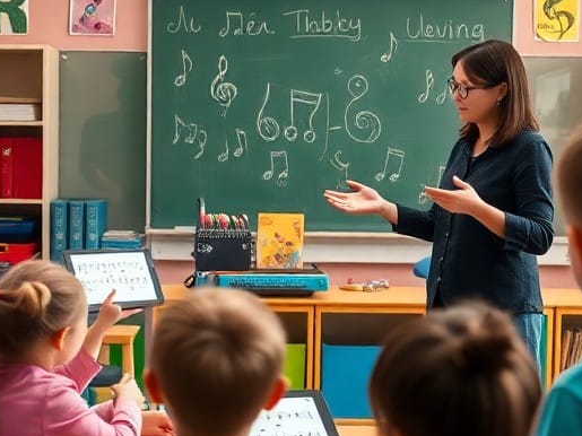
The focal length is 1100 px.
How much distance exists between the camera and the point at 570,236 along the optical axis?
4.30 ft

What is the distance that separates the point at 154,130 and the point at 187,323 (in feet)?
13.3

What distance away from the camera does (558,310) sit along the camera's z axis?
4211 millimetres

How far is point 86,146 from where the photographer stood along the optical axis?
17.3ft

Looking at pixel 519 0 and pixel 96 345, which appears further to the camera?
pixel 519 0

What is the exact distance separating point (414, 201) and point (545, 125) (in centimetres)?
72

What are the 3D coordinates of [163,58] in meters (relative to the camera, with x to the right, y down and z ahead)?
(-0.61, -0.76, 5.22)

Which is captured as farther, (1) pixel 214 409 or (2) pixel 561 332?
(2) pixel 561 332

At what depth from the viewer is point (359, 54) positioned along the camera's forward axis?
5267 mm

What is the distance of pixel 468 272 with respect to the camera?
2.92 metres

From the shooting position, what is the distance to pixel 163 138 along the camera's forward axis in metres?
5.24

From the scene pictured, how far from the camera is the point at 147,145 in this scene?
206 inches

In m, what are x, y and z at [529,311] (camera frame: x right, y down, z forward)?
(0.62, 0.24, 2.92)

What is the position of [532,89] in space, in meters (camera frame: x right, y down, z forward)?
(1.14, -0.61, 5.32)

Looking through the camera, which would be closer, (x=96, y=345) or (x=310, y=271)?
(x=96, y=345)

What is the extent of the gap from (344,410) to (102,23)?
7.27ft

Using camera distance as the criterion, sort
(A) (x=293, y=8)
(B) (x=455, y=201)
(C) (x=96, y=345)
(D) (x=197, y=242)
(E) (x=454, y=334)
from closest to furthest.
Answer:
(E) (x=454, y=334) < (C) (x=96, y=345) < (B) (x=455, y=201) < (D) (x=197, y=242) < (A) (x=293, y=8)

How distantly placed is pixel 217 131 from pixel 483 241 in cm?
255

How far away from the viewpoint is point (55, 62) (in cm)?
515

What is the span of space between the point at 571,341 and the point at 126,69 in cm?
238

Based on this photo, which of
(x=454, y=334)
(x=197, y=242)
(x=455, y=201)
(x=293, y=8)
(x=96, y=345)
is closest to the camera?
(x=454, y=334)

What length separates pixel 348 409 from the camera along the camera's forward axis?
4252mm

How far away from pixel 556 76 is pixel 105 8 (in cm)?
216
